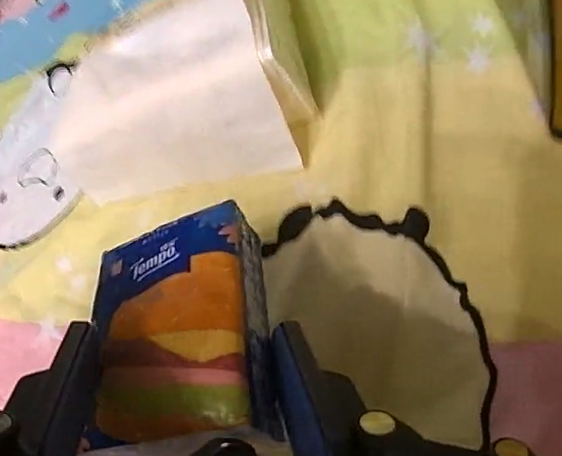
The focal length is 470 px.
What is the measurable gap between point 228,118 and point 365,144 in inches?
2.26

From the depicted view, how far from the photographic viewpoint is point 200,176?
0.700ft

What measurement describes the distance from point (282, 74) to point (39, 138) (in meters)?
0.223

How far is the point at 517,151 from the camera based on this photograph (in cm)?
16.2

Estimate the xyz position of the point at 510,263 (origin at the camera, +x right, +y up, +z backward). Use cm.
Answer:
(8.0, -1.2, -14.8)

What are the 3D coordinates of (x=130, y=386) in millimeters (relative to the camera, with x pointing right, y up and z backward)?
(-36, -39, -106)

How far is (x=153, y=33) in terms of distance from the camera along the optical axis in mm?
199

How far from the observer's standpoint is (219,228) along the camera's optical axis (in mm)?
130

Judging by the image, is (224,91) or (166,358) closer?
(166,358)

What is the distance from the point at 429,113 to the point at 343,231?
2.45 inches

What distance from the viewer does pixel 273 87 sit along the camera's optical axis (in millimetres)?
182

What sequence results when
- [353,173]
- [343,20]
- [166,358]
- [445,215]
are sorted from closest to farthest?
[166,358] < [445,215] < [353,173] < [343,20]

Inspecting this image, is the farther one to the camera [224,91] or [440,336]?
[224,91]

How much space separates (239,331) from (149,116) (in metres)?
0.118

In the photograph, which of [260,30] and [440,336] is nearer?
[440,336]

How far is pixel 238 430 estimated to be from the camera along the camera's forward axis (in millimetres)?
98

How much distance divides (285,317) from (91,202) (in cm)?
14.7

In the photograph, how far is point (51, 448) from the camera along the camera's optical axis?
0.071m

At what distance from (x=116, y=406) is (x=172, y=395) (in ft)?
0.052

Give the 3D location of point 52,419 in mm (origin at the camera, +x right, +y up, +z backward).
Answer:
(-41, -37, -75)

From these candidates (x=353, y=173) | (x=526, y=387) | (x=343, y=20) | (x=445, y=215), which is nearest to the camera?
(x=526, y=387)

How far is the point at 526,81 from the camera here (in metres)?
0.171

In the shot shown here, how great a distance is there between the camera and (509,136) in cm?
16.6
